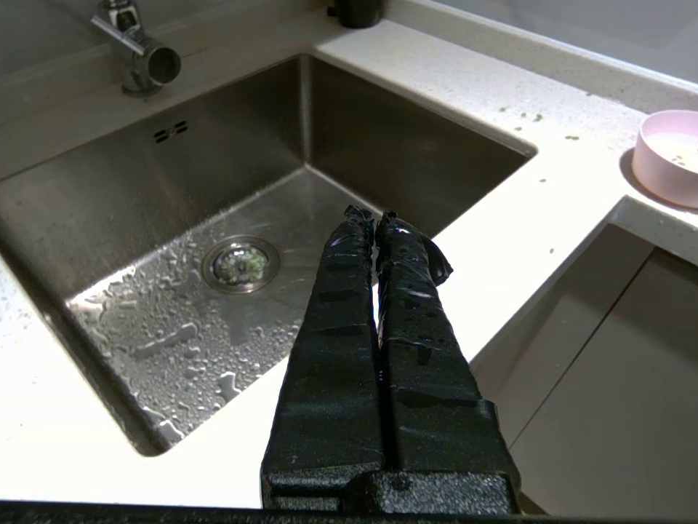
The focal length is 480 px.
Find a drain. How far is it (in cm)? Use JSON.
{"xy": [240, 260], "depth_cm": 72.9}
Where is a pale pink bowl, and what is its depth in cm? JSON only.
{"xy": [692, 190], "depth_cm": 45.3}
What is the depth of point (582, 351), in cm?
66.0
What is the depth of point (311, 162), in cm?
86.5
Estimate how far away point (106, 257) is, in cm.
67.7
